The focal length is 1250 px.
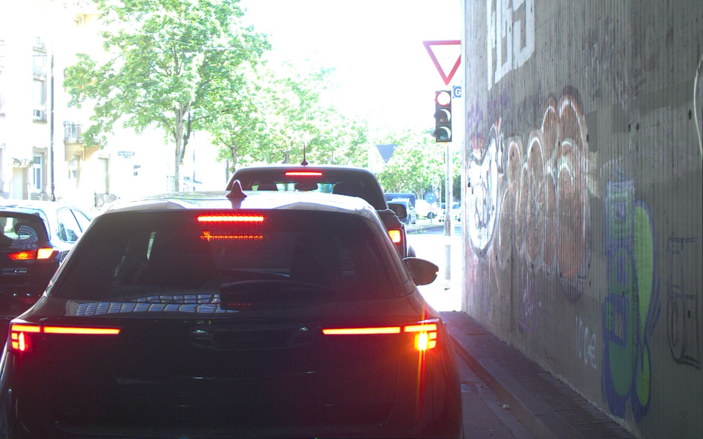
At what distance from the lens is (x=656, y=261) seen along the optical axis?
23.2 ft

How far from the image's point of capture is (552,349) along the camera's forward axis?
10372 millimetres

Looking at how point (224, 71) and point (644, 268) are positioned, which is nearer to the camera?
point (644, 268)

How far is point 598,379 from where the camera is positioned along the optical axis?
863 cm

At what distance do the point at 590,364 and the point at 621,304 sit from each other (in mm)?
1078

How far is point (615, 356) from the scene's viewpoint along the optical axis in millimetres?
8076

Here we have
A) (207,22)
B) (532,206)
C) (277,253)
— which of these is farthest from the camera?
(207,22)

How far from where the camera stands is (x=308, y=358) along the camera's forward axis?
14.1 feet

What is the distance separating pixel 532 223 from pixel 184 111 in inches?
1943

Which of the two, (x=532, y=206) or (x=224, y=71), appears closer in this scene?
(x=532, y=206)

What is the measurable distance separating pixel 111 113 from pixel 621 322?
53016 millimetres

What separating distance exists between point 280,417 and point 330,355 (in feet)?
0.95

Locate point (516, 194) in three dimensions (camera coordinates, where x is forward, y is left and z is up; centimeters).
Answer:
(1226, -164, 20)

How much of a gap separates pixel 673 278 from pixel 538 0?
476 cm

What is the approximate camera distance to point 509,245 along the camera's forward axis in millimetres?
12746

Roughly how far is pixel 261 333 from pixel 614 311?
4334 millimetres

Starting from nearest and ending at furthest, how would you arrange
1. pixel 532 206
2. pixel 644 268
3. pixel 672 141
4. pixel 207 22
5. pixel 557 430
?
pixel 672 141, pixel 644 268, pixel 557 430, pixel 532 206, pixel 207 22

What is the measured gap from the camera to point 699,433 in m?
6.27

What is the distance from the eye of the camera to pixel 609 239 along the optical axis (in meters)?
8.27

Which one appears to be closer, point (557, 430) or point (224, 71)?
point (557, 430)

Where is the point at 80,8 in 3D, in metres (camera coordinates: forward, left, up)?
(61.70, 13.20, 10.07)

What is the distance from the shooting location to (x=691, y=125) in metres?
6.53

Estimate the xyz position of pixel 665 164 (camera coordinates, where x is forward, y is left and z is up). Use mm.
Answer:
(7014, -1768, 281)
